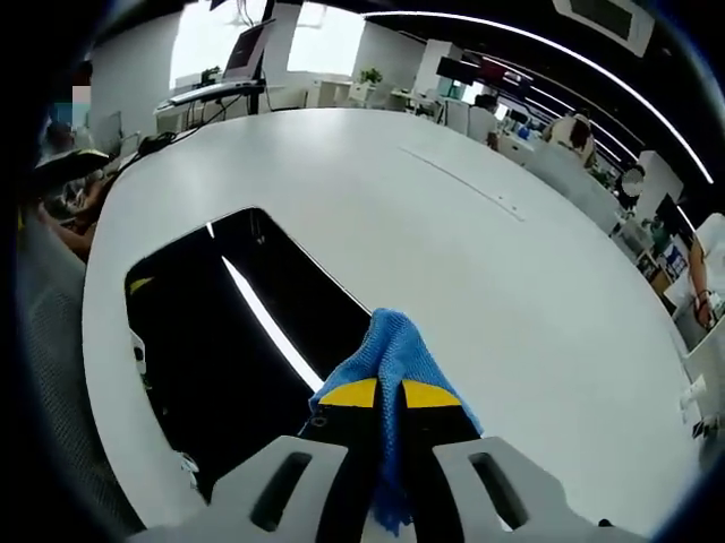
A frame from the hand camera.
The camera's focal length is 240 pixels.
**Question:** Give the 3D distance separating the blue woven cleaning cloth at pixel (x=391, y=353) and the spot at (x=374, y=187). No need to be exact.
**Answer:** 0.24 m

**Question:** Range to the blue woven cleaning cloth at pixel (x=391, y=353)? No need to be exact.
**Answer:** 0.12 m

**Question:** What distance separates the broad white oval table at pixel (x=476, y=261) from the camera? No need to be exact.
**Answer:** 0.23 m

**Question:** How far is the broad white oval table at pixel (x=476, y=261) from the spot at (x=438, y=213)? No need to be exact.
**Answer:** 0.09 m

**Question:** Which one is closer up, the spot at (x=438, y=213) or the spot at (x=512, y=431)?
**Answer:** the spot at (x=512, y=431)

